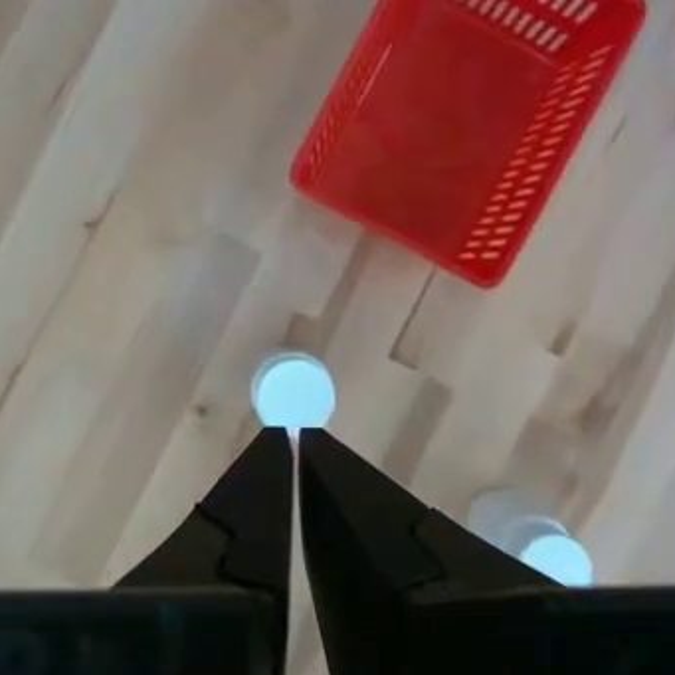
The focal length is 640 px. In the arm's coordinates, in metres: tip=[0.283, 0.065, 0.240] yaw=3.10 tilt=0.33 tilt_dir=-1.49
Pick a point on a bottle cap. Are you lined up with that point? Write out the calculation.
Bottle cap: pixel (293, 388)
Spot straight below the gripper: (284, 384)
Error right in the image ≈ 0.004 m
Error up in the image ≈ -0.002 m
Image right, in the arm's axes = (cos(yaw), sin(yaw)) = (cos(3.10), sin(3.10)) = (-0.999, 0.042)
Image up, in the arm's axes = (-sin(yaw), cos(yaw)) = (-0.042, -0.999)
Move = error right × image right + error up × image up = 0.004 × (-0.999, 0.042) + (-0.002) × (-0.042, -0.999) = (-0.004, 0.002) m
Target = tip + move = (0.283, 0.065) + (-0.004, 0.002) = (0.279, 0.067) m
Length of the move = √((-0.004)² + 0.002²) = 0.004 m
Lined up (within 0.02 m)? 0.004 < 0.02, so yes
